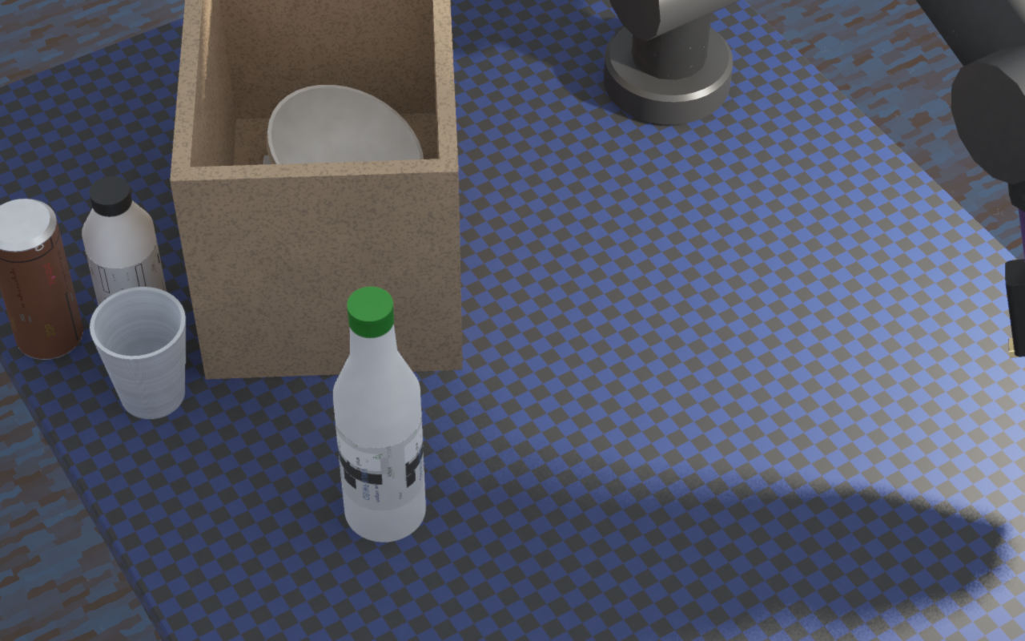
Say how far the cup at pixel (138,334) is from the can at pixel (37,281). Tell me briefly. -> Straight line: 0.3 feet.
What depth would a depth sensor at the camera report for the bottle at pixel (120,241)? Answer in a sentence. -> It's roughly 4.9 feet from the lens.
Camera distance of the spot at pixel (86,296)? Tell me briefly. -> Close to 5.2 feet.
Give me the depth of the spot at pixel (983,396). Tell me briefly. -> 5.0 feet or so.
Could you estimate how far the can at pixel (37,281) is from the camera? Answer in a sentence. -> It's 4.8 feet away.
